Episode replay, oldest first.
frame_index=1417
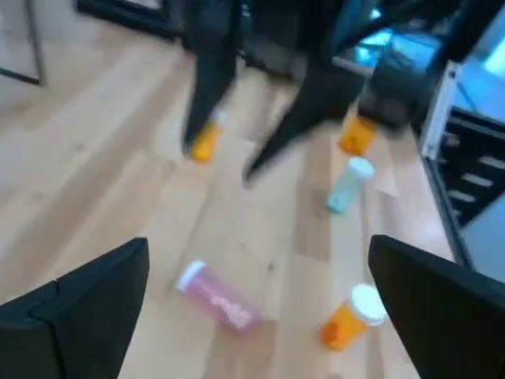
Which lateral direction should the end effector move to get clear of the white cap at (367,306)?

Left.

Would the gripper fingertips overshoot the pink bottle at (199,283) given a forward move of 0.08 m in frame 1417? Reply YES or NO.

NO.

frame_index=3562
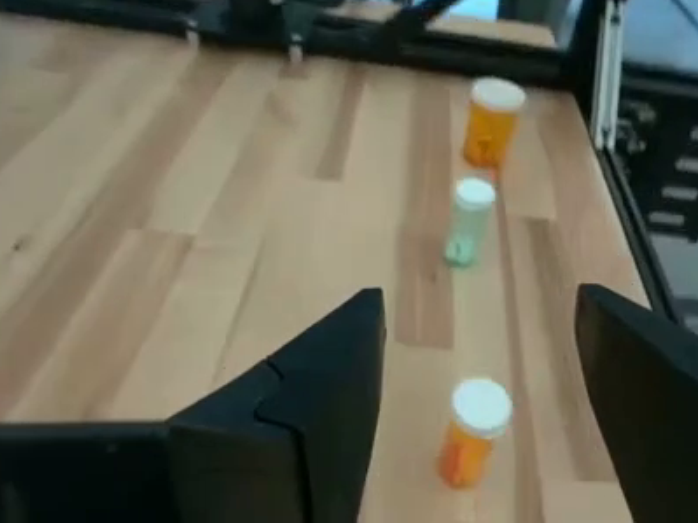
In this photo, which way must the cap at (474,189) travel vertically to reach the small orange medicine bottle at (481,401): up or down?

Down.

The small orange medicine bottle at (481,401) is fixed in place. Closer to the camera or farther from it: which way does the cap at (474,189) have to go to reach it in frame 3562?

Closer.

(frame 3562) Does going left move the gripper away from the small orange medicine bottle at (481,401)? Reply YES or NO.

YES.

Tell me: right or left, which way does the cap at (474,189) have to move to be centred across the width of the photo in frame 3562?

Left.

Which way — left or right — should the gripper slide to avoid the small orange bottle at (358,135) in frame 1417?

Left.

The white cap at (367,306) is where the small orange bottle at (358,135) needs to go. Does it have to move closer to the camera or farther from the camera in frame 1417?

Closer.

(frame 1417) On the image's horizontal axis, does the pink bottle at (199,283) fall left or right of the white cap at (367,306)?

Left.

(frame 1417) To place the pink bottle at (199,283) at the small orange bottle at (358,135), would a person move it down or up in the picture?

Up.

